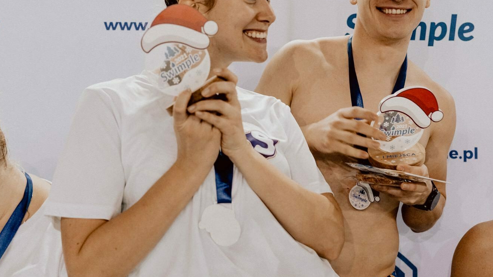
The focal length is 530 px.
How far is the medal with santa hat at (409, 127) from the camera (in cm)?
174.9
